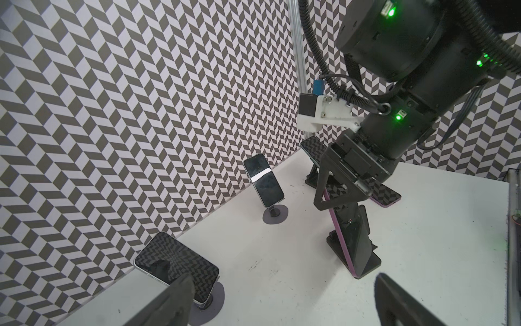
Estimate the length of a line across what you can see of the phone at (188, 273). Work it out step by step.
Real size ≈ 14.6 cm
Endpoints: (145, 246), (212, 288)
Size in pixels = √((212 − 145)² + (288 − 246)²) = 79 px
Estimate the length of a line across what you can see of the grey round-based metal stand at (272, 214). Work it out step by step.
Real size ≈ 8.0 cm
Endpoints: (263, 214), (288, 214)
Size in pixels = 288 − 263 = 25 px
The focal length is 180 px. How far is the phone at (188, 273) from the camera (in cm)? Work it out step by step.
Depth = focal length × real size / size in pixels = 180 × 14.6 / 79 = 33.3 cm
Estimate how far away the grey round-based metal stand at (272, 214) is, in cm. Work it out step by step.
Depth = focal length × real size / size in pixels = 180 × 8.0 / 25 = 57.6 cm
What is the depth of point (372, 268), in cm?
38.5
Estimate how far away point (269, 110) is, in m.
0.788
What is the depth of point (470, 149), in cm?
57.8
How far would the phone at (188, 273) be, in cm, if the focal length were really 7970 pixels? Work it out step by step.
Depth = focal length × real size / size in pixels = 7970 × 14.6 / 79 = 1472.9 cm
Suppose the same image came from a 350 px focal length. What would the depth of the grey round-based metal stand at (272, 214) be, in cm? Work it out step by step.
Depth = focal length × real size / size in pixels = 350 × 8.0 / 25 = 112.0 cm
